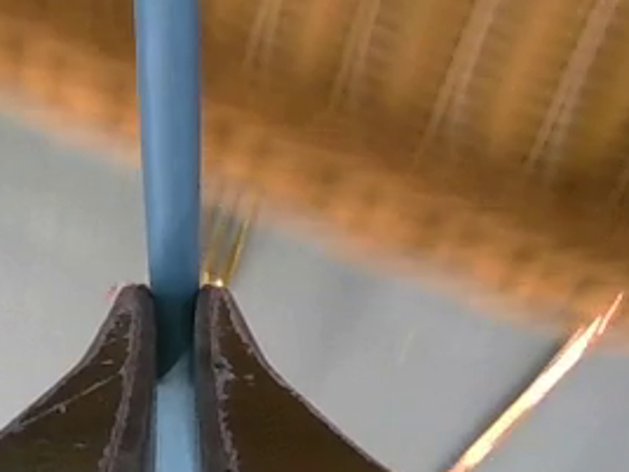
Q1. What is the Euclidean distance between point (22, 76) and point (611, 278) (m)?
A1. 0.162

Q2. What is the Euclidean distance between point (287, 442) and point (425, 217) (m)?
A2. 0.158

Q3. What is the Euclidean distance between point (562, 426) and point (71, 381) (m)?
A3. 0.226

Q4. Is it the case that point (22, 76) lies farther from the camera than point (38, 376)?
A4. no

